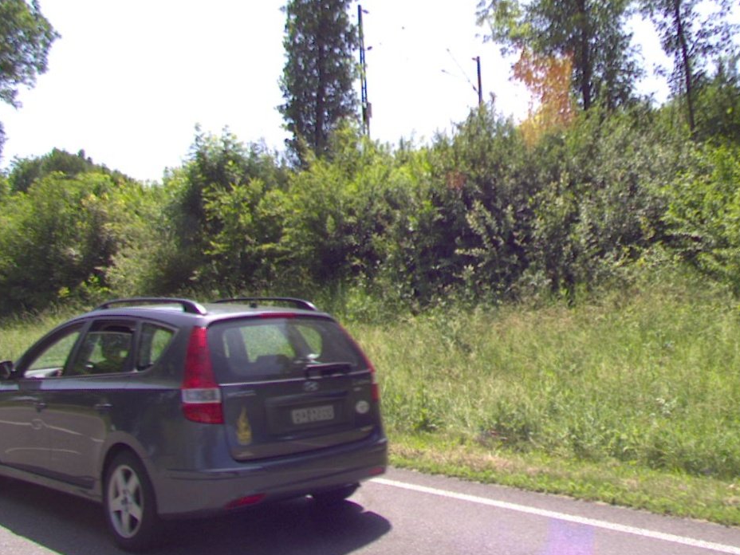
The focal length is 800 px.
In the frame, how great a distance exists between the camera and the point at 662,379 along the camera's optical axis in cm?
995

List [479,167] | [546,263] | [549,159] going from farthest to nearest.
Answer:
[479,167], [549,159], [546,263]

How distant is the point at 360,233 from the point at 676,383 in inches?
447

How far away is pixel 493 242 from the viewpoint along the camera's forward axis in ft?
54.0

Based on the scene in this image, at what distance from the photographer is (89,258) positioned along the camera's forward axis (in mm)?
29710

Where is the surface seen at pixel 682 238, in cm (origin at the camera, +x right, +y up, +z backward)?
(623, 78, -1527)

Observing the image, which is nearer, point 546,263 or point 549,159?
point 546,263

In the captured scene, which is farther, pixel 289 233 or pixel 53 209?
pixel 53 209

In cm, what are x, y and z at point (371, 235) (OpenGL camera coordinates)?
(8, 106, -2075)

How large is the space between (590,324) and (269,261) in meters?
11.1

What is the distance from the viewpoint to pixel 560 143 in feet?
58.6

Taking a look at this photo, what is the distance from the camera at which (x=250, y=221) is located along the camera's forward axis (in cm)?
2236

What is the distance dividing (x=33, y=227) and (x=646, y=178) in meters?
24.6

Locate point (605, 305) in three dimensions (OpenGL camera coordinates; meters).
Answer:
(3.70, -0.41, -12.09)

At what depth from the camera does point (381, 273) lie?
18759mm

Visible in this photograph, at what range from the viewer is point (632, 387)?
9.87 meters

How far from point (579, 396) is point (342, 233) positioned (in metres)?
10.9

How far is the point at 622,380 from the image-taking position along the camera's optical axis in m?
9.61

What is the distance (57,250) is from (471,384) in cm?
2836

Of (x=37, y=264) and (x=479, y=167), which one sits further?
(x=37, y=264)

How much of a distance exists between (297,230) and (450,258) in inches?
228

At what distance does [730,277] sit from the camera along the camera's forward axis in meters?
13.7

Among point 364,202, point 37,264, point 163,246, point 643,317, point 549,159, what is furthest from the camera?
point 37,264
